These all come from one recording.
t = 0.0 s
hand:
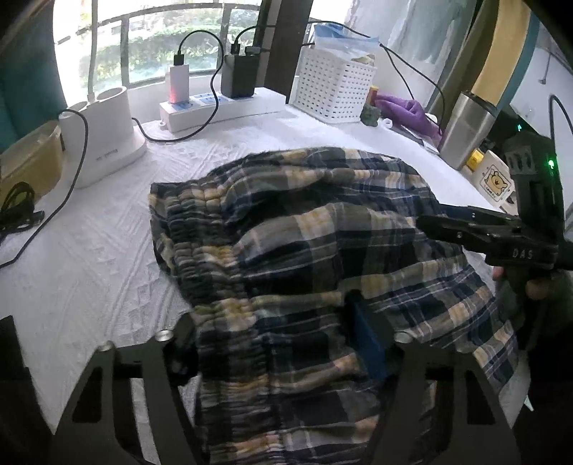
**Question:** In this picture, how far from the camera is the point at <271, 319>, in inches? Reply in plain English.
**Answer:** It's roughly 3.7 in from the lens.

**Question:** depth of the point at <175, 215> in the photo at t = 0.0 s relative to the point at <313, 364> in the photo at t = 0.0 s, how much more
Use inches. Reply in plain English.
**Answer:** I'd say 1.3 in.

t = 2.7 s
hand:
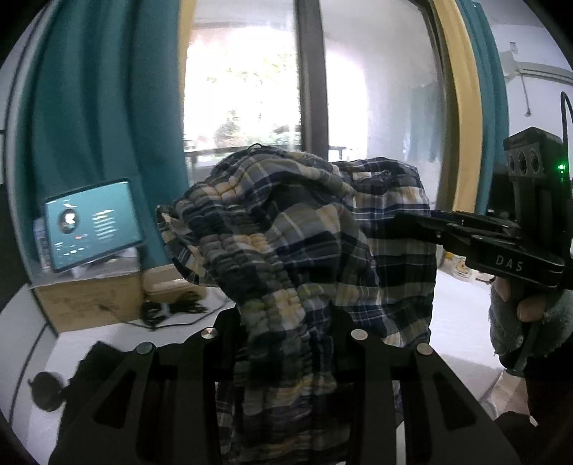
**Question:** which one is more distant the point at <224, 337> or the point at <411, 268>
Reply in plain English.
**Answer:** The farther one is the point at <411, 268>.

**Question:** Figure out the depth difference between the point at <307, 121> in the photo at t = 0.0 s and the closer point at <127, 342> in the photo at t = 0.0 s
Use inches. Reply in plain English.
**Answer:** The point at <307, 121> in the photo at t = 0.0 s is farther by 8.0 in.

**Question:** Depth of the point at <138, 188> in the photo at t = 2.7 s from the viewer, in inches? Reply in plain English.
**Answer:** 16.2 in, roughly.

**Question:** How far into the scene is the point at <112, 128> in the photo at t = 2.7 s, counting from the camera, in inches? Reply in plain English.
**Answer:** About 13.4 in.

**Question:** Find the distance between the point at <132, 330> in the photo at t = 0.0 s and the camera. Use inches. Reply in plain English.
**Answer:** Roughly 3.7 in.

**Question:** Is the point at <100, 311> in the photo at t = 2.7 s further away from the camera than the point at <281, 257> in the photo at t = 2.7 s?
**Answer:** yep

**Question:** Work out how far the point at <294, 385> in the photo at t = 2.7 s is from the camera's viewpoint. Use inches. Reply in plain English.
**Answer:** The camera is 2.6 in from the point at <294, 385> in the photo at t = 2.7 s.

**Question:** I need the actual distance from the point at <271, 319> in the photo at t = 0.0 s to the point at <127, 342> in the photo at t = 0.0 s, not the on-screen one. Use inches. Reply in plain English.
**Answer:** ~3.3 in

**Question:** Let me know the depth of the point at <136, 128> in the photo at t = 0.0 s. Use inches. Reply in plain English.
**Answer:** The depth is 7.9 in.

